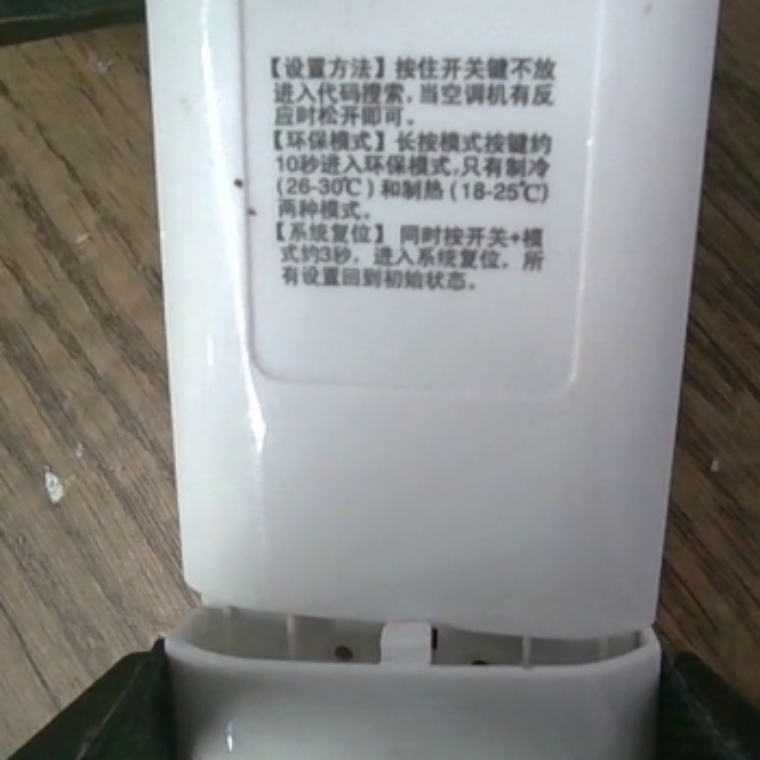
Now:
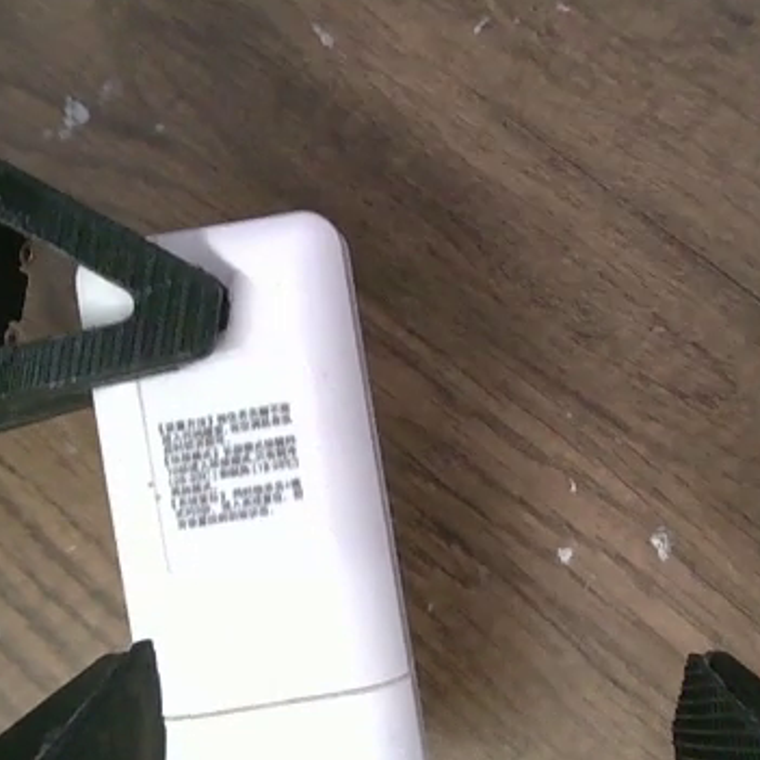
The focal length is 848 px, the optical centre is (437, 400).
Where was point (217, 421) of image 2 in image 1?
moved
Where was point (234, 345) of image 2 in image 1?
moved
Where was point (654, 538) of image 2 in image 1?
out of view
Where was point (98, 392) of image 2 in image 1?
moved
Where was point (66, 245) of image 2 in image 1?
moved
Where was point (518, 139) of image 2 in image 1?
out of view
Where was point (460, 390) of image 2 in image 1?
out of view
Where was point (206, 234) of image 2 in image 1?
moved
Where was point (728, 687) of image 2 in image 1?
on the gripper
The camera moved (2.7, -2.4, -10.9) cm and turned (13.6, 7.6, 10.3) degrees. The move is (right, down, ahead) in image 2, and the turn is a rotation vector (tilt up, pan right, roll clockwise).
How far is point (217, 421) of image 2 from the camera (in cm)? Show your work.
Same point in image 1: it moved, so can't triangulate
Depth by eye ≈ 16.0 cm
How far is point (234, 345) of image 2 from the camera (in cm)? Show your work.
Same point in image 1: it moved, so can't triangulate
Depth by eye ≈ 16.0 cm
